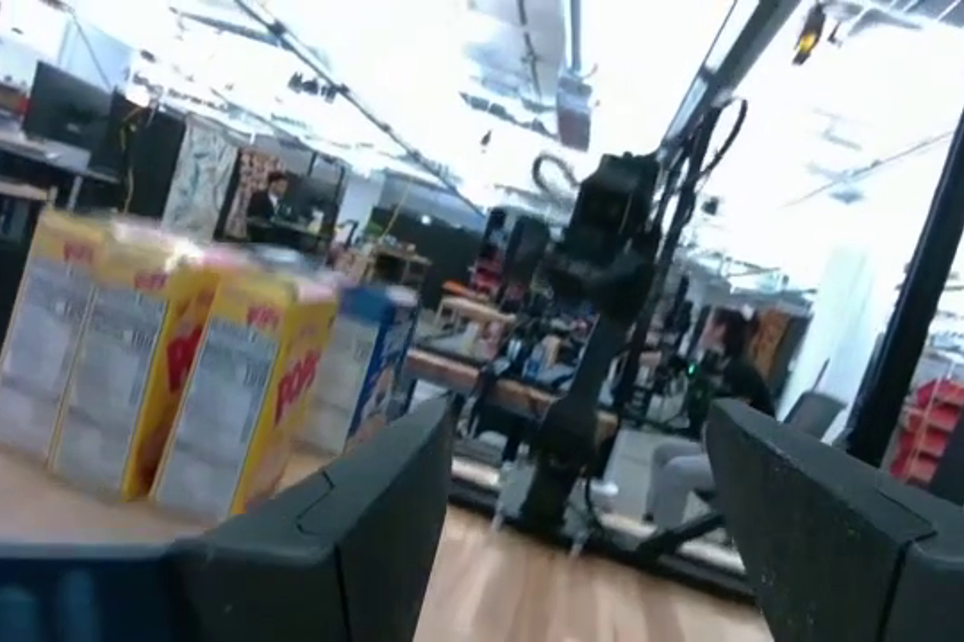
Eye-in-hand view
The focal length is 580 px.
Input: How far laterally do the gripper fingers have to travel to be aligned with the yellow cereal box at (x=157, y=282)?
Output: Left: 19.1 cm.
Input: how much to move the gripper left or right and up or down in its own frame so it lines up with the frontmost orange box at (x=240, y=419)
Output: Left: 15.3 cm / down: 8.1 cm.
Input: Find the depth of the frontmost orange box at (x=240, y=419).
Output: 27.6 cm.
